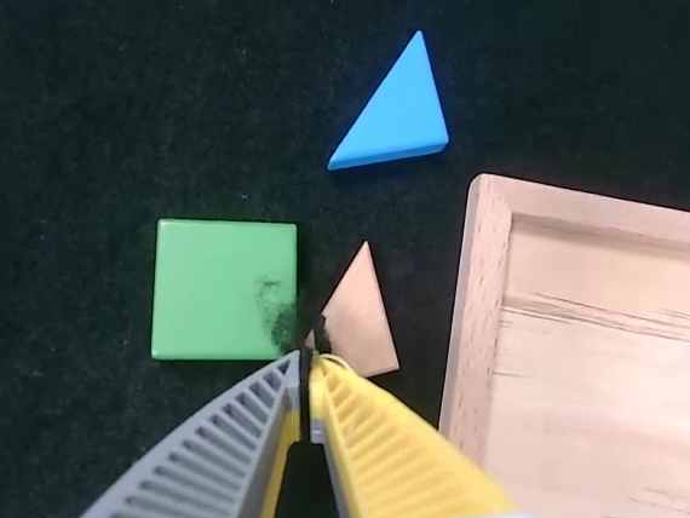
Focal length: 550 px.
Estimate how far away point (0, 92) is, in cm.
14.6
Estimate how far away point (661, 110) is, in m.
0.165
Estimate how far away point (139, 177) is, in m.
0.147
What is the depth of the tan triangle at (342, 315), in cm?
14.6
